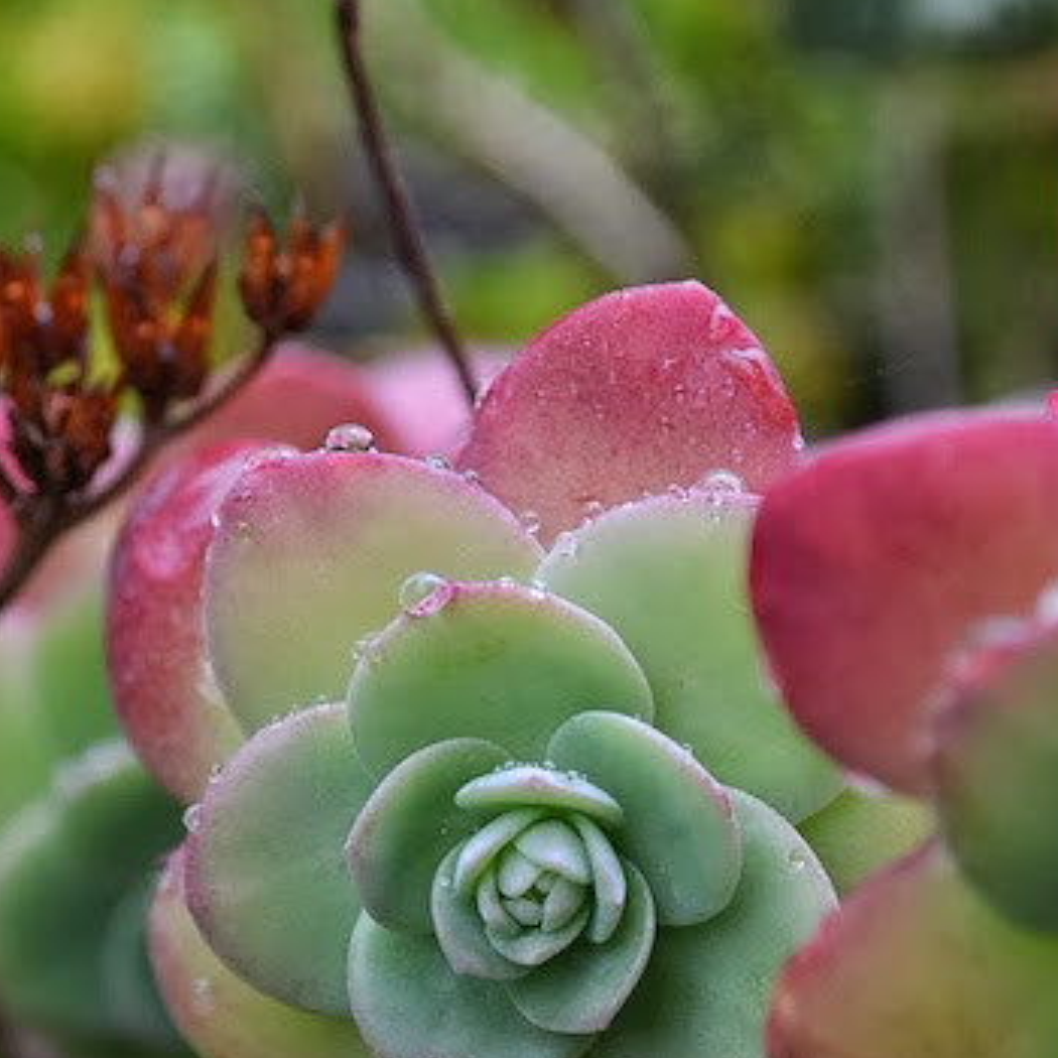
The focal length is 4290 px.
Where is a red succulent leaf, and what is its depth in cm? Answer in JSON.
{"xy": [170, 621], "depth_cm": 27.4}
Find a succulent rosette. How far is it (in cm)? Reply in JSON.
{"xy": [500, 772], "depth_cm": 25.4}
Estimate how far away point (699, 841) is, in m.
0.254
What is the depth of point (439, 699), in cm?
25.5
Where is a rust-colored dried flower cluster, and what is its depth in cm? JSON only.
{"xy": [58, 318], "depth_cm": 28.9}
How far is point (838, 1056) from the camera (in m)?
0.237
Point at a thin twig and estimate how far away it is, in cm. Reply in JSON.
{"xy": [370, 101], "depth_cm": 29.7}
